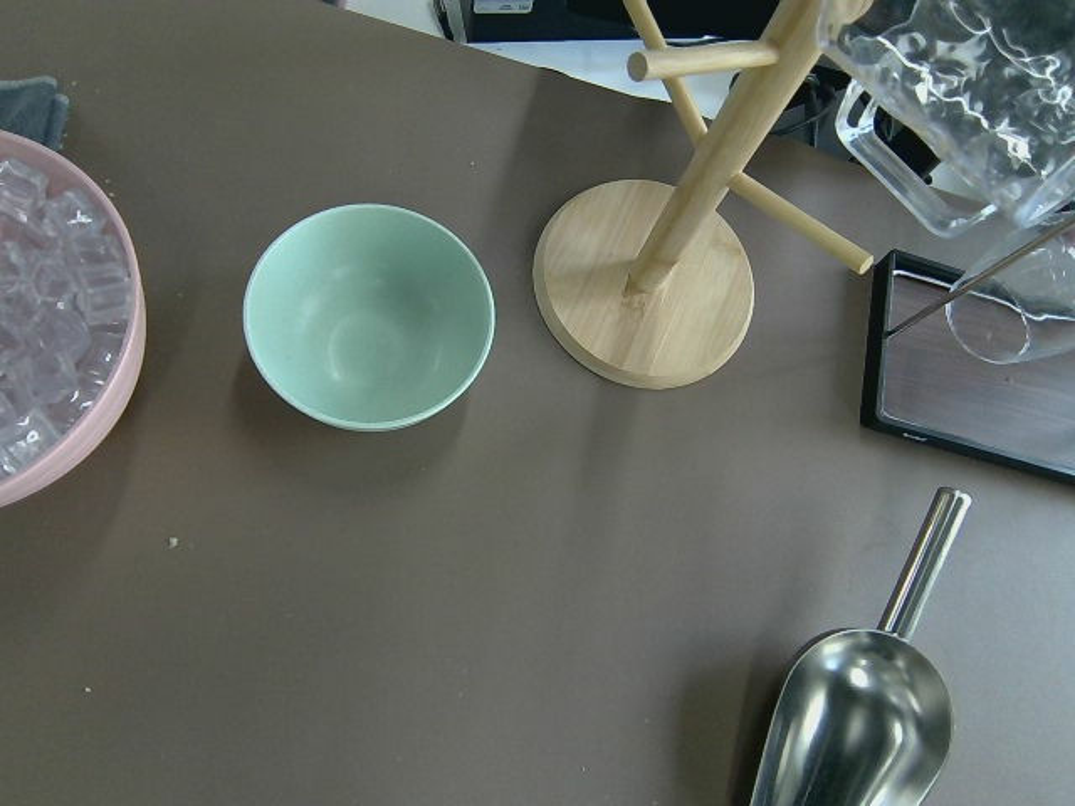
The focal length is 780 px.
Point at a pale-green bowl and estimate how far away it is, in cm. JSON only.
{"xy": [372, 318], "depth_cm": 47.2}
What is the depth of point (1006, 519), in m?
0.512
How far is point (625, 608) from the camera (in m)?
0.452
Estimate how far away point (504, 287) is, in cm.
50.5
